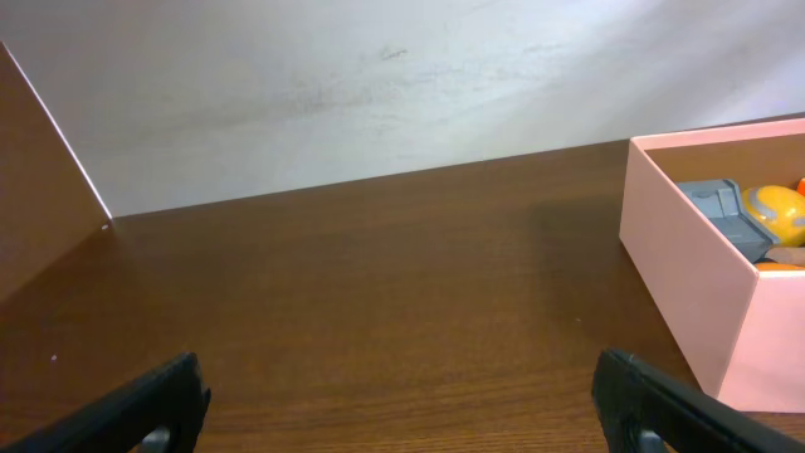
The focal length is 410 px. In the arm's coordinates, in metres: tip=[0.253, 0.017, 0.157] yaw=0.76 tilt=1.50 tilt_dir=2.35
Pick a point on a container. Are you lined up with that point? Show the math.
Container: at (698, 296)
Going straight down, the gripper lands: below the picture
Offset right in the picture ≈ 0.167 m
Offset up in the picture ≈ 0.134 m
Picture right, in the arm's axes = (cos(yaw), sin(yaw)) = (cos(0.76), sin(0.76)) = (0.725, 0.689)
Picture up, in the arm's axes = (-sin(yaw), cos(yaw)) = (-0.689, 0.725)
Move = offset right × picture right + offset up × picture up = 0.167 × (0.725, 0.689) + 0.134 × (-0.689, 0.725) = (0.029, 0.212) m
Goal = tip + move = (0.253, 0.017) + (0.029, 0.212) = (0.282, 0.229) m
Length of the move = √(0.029² + 0.212²) = 0.214 m
Lined up (within 0.02 m)? 0.214 ≥ 0.02, so no
